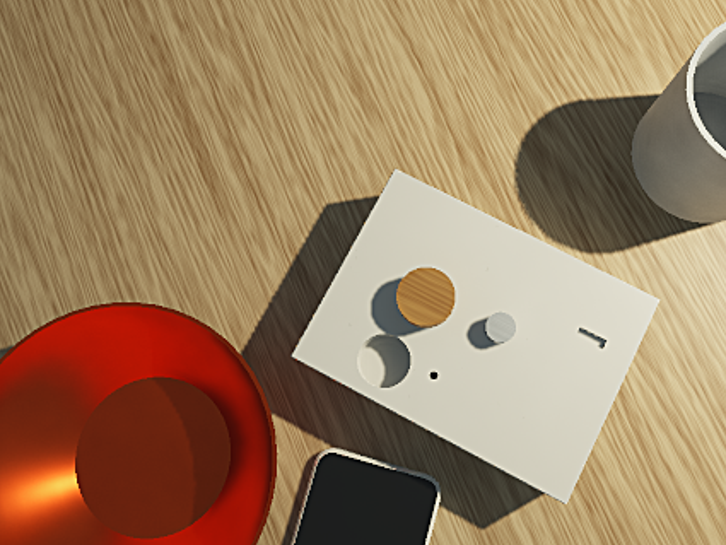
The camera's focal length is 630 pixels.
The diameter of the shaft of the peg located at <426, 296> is 3.0 cm.
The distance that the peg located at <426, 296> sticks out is 1.3 cm.
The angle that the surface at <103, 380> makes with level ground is 47°.
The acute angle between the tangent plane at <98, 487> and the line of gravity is 90°.
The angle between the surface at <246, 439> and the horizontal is 49°.
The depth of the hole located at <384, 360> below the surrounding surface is 1.4 cm.
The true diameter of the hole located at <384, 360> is 2.8 cm.
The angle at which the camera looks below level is 78°.
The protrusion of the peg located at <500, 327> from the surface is 0.9 cm.
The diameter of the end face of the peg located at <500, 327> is 1.5 cm.
